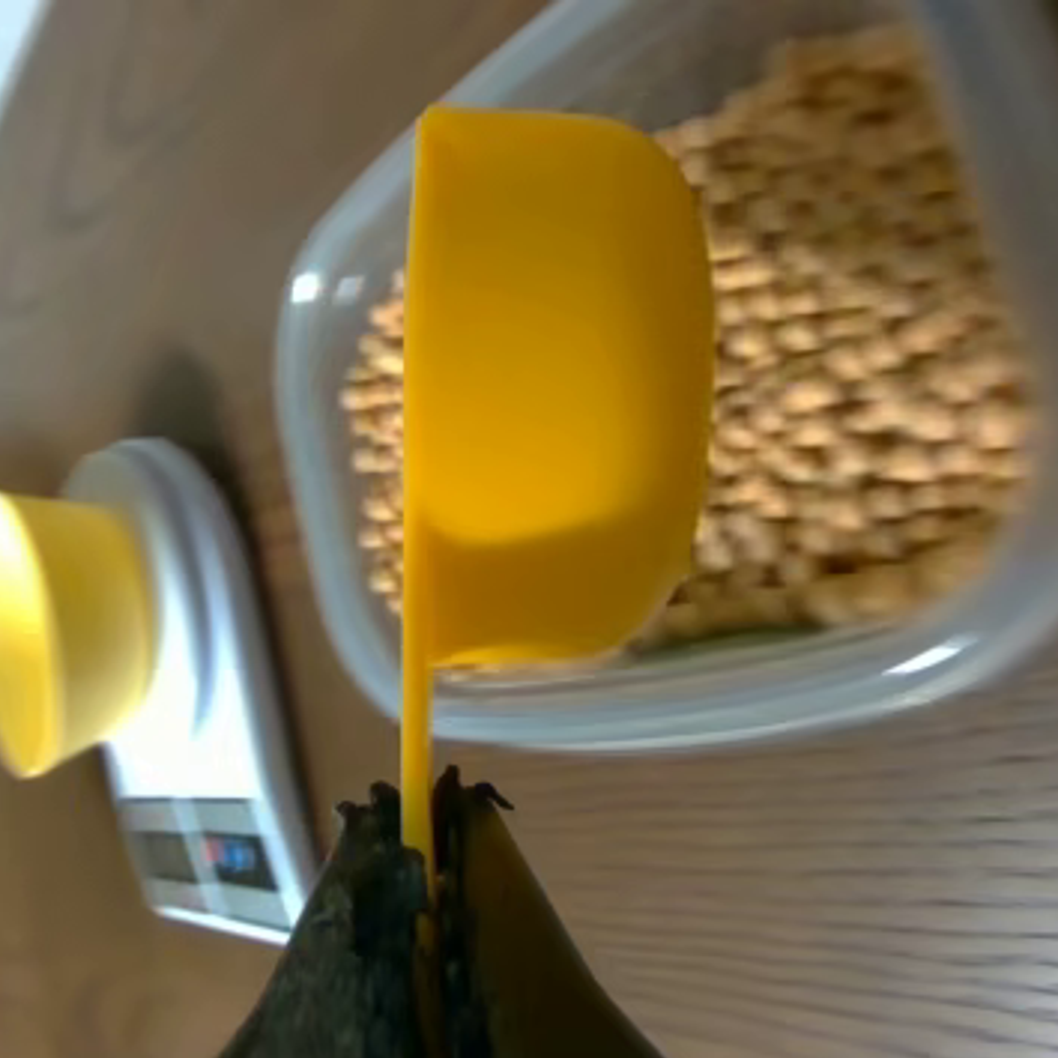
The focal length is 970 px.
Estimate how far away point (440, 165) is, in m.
0.095
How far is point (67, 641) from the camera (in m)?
0.362
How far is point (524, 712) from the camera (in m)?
0.183
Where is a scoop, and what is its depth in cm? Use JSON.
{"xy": [560, 312], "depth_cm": 9.4}
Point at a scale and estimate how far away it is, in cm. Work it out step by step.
Pixel: (207, 796)
Edge pixels: (126, 441), (238, 933)
Size in pixels = √((238 − 126)² + (933 − 441)²) = 505 px
True size ≈ 21.8 cm
Depth = focal length × true size ÷ size in pixels = 970 × 21.8 ÷ 505 = 41.9 cm
